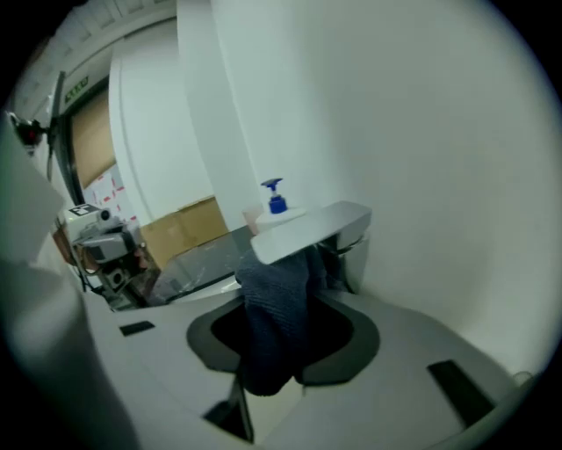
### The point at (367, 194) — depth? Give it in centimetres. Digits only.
14.7

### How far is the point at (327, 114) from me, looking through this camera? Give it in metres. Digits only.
0.145

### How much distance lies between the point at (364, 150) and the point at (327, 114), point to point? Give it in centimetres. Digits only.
7.4

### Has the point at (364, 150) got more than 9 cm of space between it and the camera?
Yes.

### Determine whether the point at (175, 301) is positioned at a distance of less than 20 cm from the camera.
No.

